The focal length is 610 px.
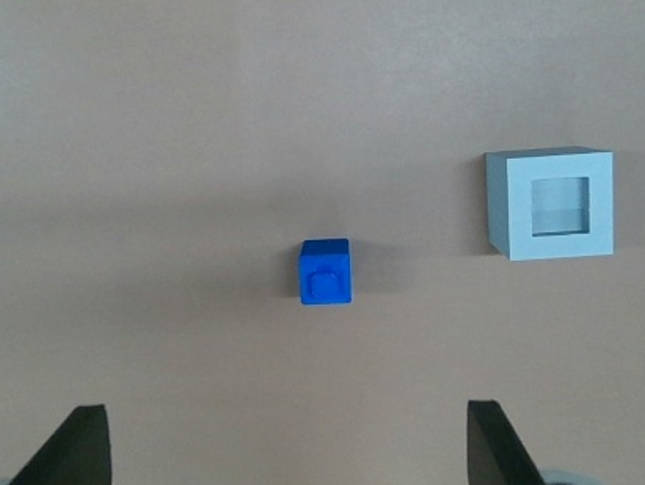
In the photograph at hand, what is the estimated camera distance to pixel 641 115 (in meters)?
0.577

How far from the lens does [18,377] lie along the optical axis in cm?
66.1

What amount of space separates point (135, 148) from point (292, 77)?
6.80 inches

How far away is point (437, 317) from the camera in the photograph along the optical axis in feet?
2.065

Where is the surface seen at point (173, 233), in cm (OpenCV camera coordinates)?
(-15.2, -1.0, 62.1)

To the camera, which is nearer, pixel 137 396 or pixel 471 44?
pixel 471 44

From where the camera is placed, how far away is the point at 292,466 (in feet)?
2.204

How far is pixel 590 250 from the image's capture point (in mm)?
530

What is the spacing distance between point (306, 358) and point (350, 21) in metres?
0.345

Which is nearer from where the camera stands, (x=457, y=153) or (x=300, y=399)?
(x=457, y=153)

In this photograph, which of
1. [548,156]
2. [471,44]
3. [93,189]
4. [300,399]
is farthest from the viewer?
[300,399]

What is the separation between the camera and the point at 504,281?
61.8cm

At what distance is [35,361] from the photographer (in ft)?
2.154

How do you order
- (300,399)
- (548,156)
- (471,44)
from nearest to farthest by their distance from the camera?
1. (548,156)
2. (471,44)
3. (300,399)

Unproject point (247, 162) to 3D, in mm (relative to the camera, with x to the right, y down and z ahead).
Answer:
(-75, -81, 602)

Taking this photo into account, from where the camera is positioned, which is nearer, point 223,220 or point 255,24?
point 255,24

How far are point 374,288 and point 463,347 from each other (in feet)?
0.370

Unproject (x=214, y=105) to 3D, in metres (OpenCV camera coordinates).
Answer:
(-0.107, -0.135, 0.591)

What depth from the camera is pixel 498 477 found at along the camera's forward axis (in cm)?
11.1

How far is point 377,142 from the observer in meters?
0.593

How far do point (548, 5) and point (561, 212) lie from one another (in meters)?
0.202

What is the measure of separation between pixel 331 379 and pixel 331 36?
0.350 meters

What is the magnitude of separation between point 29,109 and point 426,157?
40.0 cm
